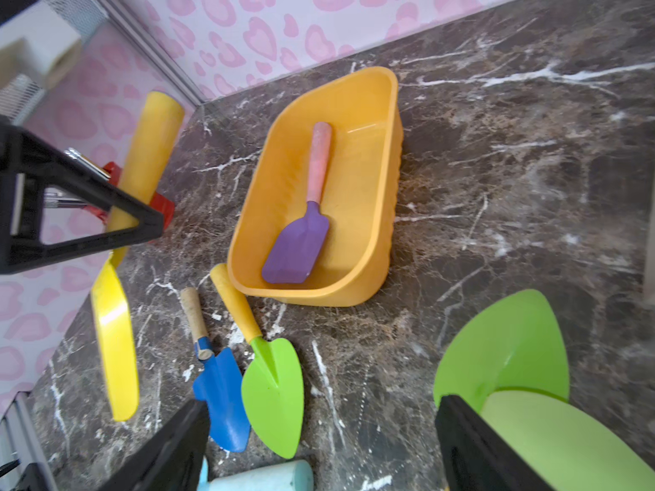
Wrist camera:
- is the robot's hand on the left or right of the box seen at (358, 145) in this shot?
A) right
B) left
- B
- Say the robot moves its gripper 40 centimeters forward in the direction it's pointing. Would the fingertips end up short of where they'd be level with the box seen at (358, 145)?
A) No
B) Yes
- A
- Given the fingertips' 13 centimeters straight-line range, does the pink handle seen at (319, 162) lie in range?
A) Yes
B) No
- B
